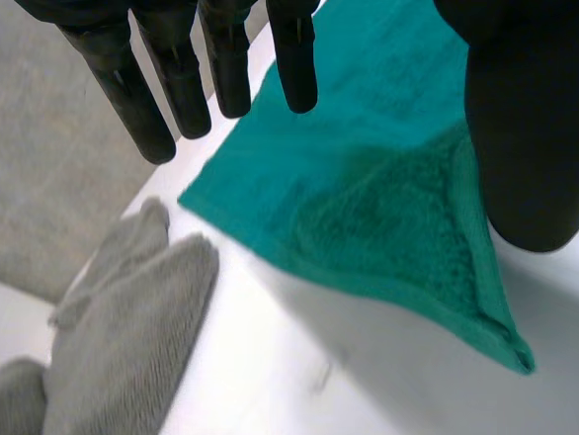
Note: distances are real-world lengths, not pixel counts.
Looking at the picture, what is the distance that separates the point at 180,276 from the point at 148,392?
0.081m

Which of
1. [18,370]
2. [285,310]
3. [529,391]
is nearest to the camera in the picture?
[529,391]

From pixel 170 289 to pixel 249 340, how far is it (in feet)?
0.285

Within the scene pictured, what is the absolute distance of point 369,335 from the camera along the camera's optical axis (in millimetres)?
172

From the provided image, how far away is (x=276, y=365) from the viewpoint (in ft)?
0.664

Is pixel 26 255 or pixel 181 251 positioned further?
pixel 26 255

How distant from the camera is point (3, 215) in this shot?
59.3 cm

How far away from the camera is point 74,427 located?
237 millimetres

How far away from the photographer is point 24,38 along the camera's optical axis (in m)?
0.550

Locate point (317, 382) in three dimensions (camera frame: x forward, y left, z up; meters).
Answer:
(0.178, -0.013, -0.077)

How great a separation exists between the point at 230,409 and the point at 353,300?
0.299ft

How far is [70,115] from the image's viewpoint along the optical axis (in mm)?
598

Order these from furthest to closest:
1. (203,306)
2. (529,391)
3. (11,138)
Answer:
(11,138) → (203,306) → (529,391)

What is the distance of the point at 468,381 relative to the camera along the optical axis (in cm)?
13.3

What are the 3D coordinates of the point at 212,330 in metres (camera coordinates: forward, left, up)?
(0.260, 0.051, -0.076)

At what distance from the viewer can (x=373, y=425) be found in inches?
5.82

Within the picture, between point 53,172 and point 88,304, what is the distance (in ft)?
1.171

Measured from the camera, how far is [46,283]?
0.644 metres

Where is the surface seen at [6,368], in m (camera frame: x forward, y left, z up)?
(0.364, 0.265, -0.141)

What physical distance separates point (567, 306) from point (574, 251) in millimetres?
21

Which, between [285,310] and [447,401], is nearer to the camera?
[447,401]

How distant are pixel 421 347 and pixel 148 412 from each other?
18.1 cm

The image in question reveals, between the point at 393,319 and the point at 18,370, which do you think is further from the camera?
the point at 18,370
